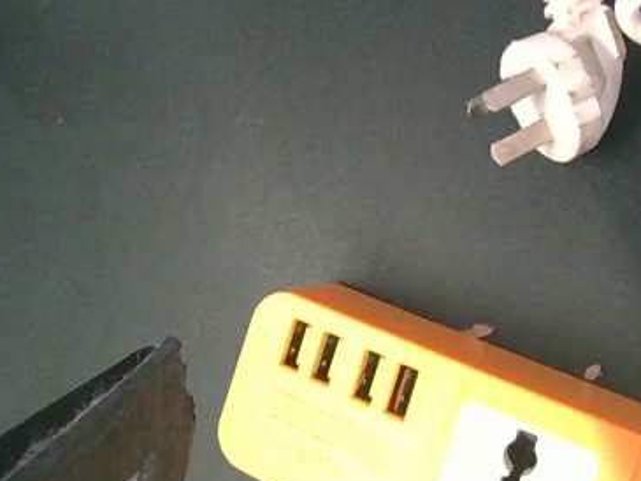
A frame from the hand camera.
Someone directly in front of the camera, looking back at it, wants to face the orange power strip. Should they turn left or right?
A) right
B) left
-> B
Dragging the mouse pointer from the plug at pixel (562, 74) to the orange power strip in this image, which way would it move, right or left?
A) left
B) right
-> A
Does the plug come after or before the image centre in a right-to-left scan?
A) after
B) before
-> B
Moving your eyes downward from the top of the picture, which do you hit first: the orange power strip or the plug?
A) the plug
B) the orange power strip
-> A
